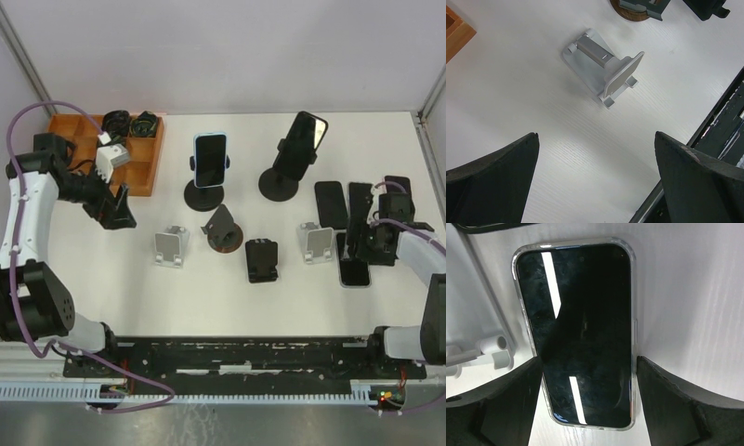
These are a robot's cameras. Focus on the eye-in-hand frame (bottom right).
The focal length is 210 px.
Query: Could you work out how far sideways the hand has to go to line up with the phone at x=580, y=318? Reply in plain English.
Result: Probably 5 millimetres to the left.
Query: Distance the end effector must still advance to draw even with the phone at x=580, y=318? Reply in plain English.
Result: 12 millimetres forward.
